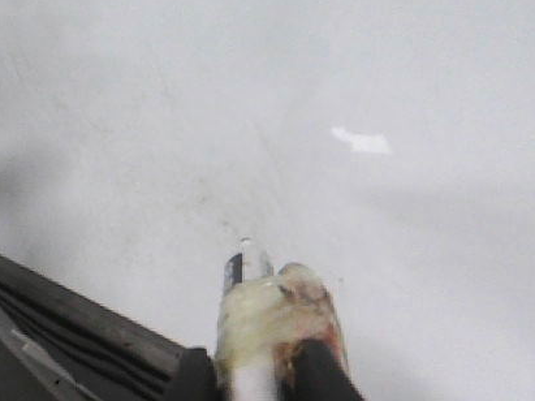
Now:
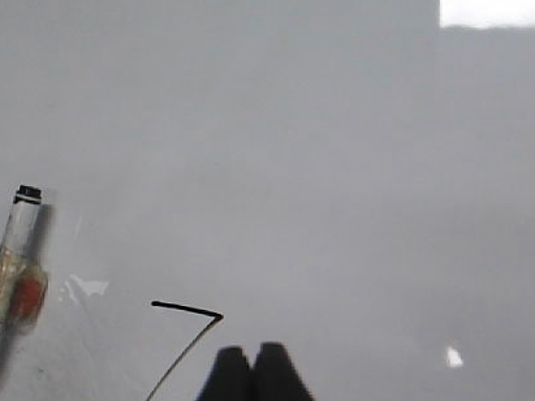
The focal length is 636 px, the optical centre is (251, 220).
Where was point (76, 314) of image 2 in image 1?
[260, 155]
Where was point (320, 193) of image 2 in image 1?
out of view
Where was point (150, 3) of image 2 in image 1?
out of view
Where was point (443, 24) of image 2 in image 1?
out of view
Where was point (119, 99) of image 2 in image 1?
out of view
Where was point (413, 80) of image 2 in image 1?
out of view
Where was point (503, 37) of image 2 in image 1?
out of view
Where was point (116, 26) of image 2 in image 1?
out of view
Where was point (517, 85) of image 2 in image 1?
out of view
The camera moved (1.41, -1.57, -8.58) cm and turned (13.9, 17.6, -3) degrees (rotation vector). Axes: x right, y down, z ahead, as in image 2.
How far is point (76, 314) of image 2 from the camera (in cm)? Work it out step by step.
Same point in image 1: (260, 155)
Lens distortion: small
Corrected for the turn = (260, 155) rotated by (-13.9, -17.6, 3) degrees = (57, 307)
Parallax in x = 57 - 76 = -19 px
Pixels from centre = 57 - 251 = -194 px
Depth = (focal length × move right - pixels from centre × move ahead) / parallax = (636 × 1.41 - (-194) × (-8.58)) / (-19) = (896.76 - 1664.52) / (-19) = -767.76 / (-19) = 40.4 cm
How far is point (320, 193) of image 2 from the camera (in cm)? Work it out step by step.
Same point in image 1: out of view, so can't triangulate
Estimated depth ≈ 33.9 cm
